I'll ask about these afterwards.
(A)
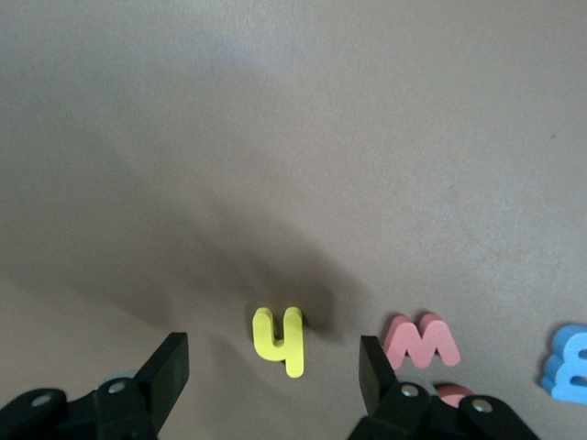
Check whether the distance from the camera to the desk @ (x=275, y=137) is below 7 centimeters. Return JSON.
{"estimate": false}

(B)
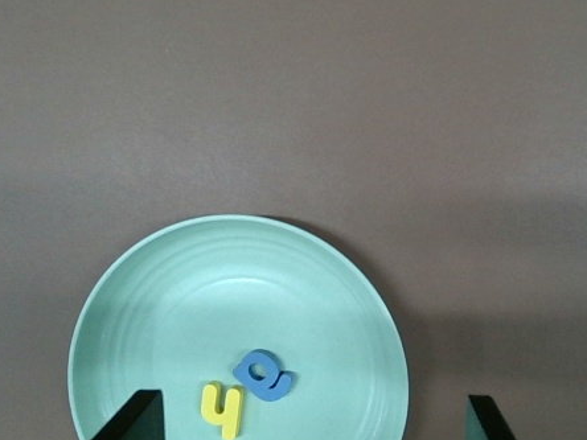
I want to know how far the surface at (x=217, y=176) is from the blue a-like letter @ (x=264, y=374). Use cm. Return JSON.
{"estimate_cm": 12.5}

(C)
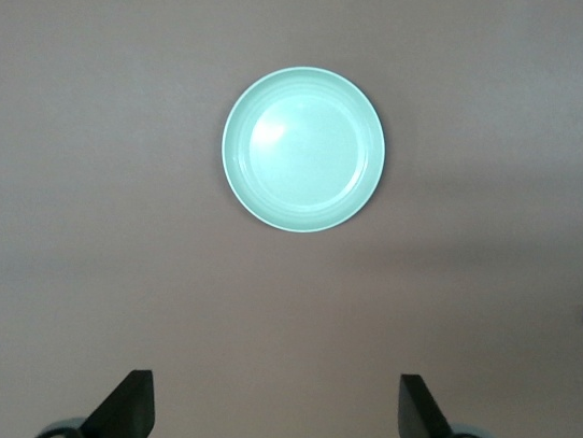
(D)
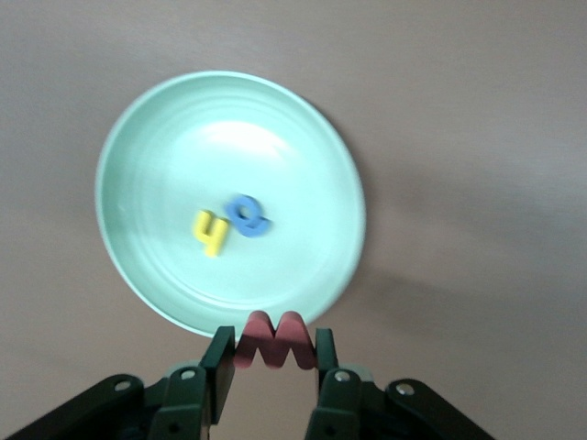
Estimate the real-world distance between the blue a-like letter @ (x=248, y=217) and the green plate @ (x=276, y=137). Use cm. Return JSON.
{"estimate_cm": 6.4}

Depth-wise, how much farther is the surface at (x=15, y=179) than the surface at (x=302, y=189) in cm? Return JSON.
{"estimate_cm": 4.1}

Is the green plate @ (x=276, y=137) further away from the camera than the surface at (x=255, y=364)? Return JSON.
{"estimate": false}

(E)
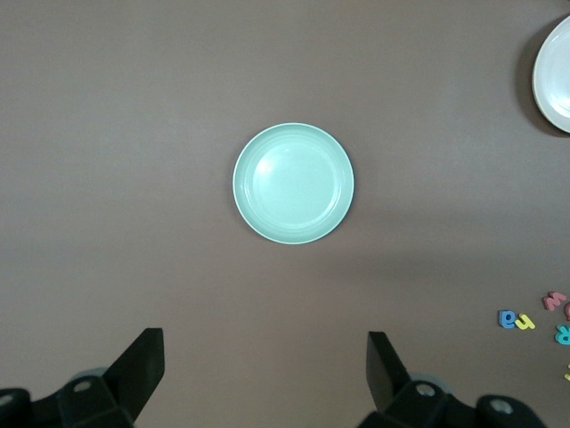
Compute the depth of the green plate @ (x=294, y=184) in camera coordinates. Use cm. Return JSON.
{"estimate_cm": 59.1}

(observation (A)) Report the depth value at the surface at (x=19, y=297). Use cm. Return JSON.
{"estimate_cm": 17.5}

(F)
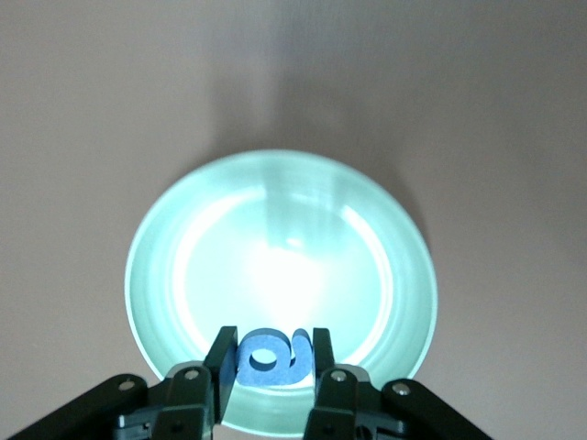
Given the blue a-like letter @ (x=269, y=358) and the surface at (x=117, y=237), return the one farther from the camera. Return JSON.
{"estimate": "surface at (x=117, y=237)"}

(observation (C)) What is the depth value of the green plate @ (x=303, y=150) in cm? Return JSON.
{"estimate_cm": 53.6}

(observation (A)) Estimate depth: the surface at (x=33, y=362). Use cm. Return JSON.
{"estimate_cm": 18.1}

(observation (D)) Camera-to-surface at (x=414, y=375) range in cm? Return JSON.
{"estimate_cm": 29.6}

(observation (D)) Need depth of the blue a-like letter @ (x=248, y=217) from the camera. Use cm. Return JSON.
{"estimate_cm": 27.5}

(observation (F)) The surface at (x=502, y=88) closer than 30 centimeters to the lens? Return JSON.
{"estimate": true}

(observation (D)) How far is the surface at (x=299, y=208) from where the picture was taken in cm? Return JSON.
{"estimate_cm": 26.8}

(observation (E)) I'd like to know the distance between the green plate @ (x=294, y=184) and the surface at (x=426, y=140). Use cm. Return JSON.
{"estimate_cm": 23.7}

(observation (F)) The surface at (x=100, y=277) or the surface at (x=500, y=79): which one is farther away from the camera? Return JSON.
{"estimate": "surface at (x=100, y=277)"}

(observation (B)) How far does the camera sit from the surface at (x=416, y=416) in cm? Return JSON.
{"estimate_cm": 30.7}

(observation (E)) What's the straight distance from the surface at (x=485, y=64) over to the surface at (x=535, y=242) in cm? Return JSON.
{"estimate_cm": 32.3}

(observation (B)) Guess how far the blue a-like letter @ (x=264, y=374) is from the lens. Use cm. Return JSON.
{"estimate_cm": 31.7}

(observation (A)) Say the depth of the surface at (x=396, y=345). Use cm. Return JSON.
{"estimate_cm": 16.6}

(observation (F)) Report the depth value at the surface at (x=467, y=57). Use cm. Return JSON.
{"estimate_cm": 20.5}

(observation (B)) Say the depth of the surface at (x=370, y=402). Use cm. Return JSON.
{"estimate_cm": 29.8}

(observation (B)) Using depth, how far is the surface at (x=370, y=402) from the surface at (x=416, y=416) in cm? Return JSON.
{"estimate_cm": 3.4}

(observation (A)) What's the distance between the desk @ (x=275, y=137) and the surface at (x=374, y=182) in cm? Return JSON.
{"estimate_cm": 4.8}

